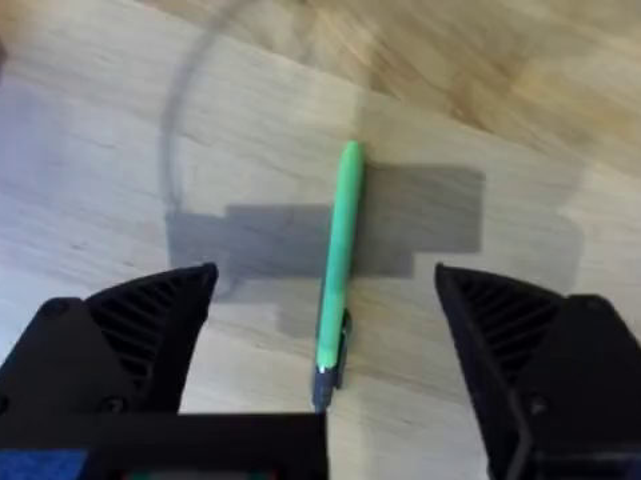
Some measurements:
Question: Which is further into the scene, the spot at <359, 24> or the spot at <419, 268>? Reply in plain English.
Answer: I'd go with the spot at <419, 268>.

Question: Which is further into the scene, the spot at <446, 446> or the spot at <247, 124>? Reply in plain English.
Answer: I'd go with the spot at <446, 446>.

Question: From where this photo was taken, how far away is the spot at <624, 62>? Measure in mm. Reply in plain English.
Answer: 194 millimetres.

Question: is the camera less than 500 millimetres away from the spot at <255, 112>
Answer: Yes.

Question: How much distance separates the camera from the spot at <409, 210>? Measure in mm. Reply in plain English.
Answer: 222 millimetres, roughly.

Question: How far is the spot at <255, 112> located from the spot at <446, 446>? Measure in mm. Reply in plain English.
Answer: The distance is about 209 millimetres.

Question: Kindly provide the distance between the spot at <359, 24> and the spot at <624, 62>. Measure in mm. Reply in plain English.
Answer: roughly 107 millimetres

